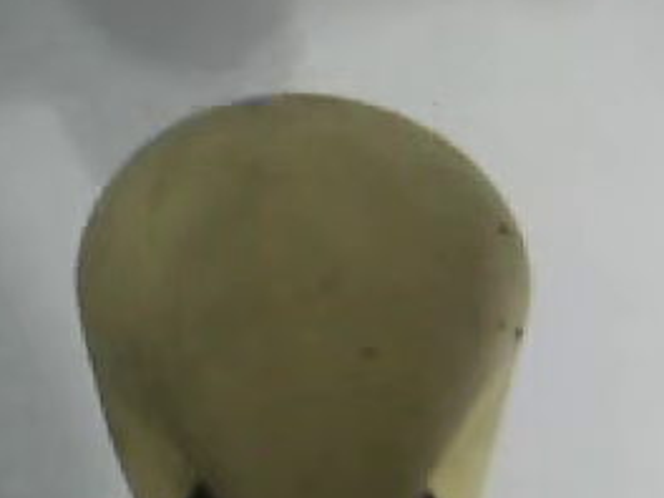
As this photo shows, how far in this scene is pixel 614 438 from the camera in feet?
0.741

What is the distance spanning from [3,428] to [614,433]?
0.353ft

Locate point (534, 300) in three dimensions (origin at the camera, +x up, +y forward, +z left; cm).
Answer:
(-0.9, 21.7, -3.4)

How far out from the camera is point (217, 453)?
104 millimetres

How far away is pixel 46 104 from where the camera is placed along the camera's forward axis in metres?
0.204

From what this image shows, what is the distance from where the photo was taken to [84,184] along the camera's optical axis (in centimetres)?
21.0

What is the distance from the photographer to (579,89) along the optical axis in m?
0.199

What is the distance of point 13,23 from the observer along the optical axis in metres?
0.199

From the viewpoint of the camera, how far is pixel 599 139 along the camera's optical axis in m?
0.203

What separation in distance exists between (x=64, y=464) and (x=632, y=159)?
0.371 feet

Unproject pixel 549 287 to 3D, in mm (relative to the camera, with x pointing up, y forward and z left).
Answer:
(-6, 215, -36)

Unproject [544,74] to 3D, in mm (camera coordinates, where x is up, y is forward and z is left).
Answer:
(27, 199, -33)

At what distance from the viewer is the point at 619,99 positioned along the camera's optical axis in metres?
0.200

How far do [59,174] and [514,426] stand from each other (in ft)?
0.292

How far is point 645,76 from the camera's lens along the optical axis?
0.198 meters
